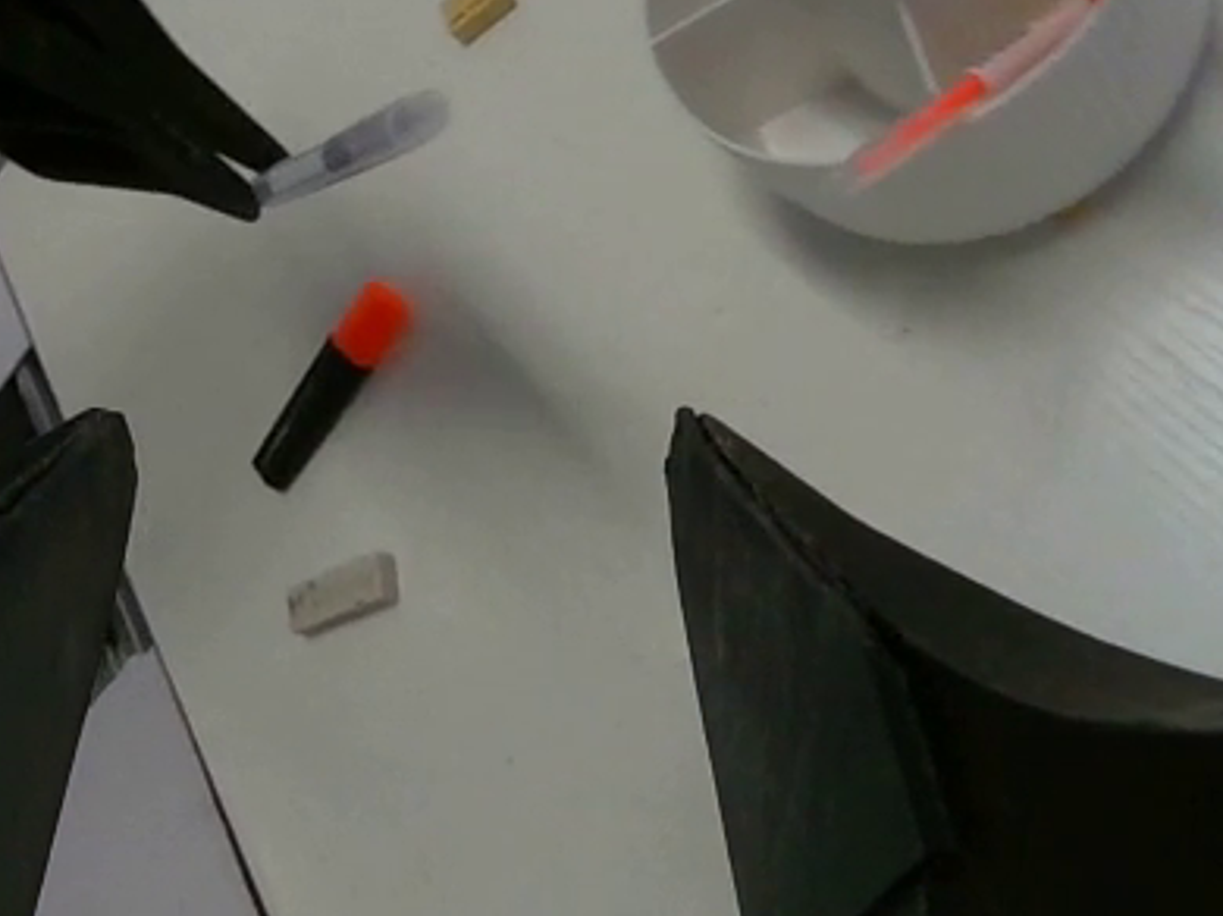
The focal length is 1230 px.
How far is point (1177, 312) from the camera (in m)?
0.348
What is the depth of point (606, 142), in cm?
50.6
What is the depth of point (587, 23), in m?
0.533
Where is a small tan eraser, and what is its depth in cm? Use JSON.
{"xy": [359, 588], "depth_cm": 50.9}
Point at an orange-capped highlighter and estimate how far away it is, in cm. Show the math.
Pixel: (371, 330)
Edge pixels: (261, 475), (398, 292)
Apparent span = √((398 - 261)² + (475 - 292)²) = 229 px
True span ≈ 10.7 cm
Distance from the camera = focal length · true span / apparent span = 1230 · 10.7 / 229 = 57.5 cm
